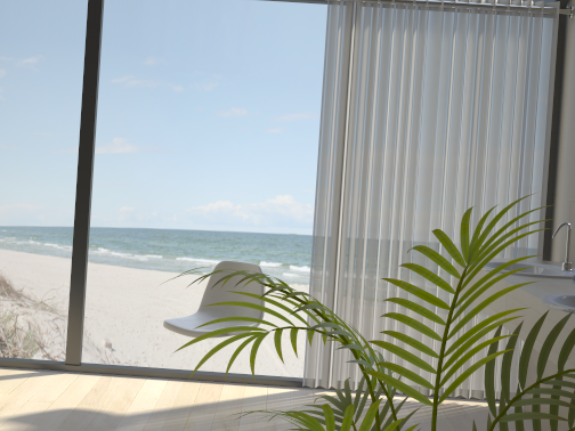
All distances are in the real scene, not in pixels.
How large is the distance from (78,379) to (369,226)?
1.70 m

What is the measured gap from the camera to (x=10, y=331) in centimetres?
1519

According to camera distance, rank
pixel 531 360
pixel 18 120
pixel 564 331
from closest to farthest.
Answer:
pixel 564 331, pixel 531 360, pixel 18 120

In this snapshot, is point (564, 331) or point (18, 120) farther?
point (18, 120)

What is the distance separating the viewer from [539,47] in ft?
17.0

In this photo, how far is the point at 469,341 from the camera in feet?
5.20

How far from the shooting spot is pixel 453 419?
4953 millimetres

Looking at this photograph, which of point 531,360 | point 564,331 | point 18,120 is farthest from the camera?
point 18,120

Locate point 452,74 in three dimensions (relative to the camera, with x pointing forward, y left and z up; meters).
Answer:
(5.24, -0.85, 0.73)

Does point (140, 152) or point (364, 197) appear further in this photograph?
point (140, 152)

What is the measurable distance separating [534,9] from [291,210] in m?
10.6

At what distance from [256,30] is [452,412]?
1117 cm

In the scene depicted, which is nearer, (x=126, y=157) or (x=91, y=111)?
(x=91, y=111)

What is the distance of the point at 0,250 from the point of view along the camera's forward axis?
1505 cm

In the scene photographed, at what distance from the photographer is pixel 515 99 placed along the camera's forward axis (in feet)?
17.1

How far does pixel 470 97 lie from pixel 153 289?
433 inches

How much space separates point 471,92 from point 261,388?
1.88 metres

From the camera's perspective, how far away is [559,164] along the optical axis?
5287 mm

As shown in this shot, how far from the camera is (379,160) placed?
5.23 metres

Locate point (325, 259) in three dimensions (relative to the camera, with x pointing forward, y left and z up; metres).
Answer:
(5.28, -0.20, -0.23)

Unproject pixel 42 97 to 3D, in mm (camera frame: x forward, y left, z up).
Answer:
(15101, 3695, 1783)

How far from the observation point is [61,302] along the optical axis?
15.4 metres

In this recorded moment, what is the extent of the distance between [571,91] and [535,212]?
64cm
